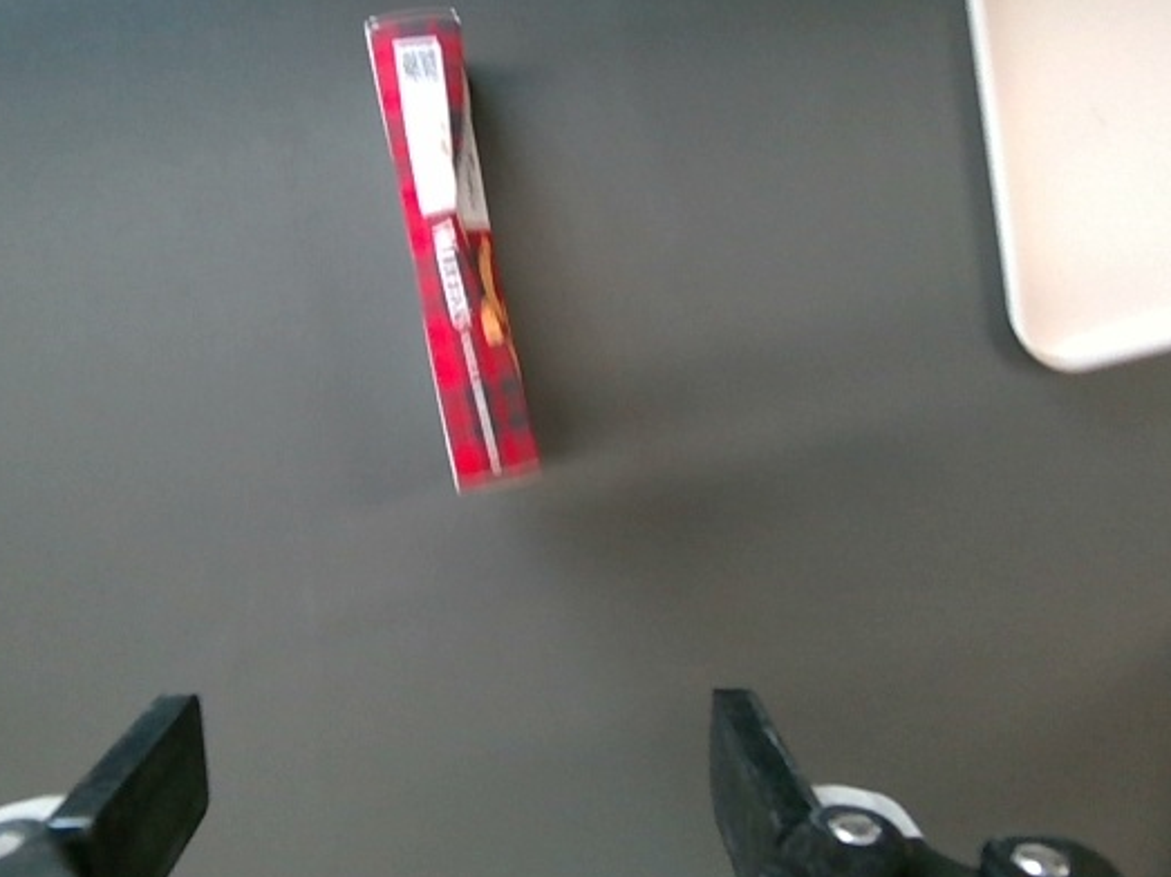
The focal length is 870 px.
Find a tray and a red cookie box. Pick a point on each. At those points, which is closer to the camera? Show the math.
Tray: at (1113, 139), depth: about 49.1 cm
Red cookie box: at (457, 251), depth: about 39.7 cm
Comparison: 39.7 < 49.1
Closer to the camera: red cookie box
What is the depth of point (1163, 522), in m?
0.535
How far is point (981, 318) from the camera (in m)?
0.508
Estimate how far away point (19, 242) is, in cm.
48.5
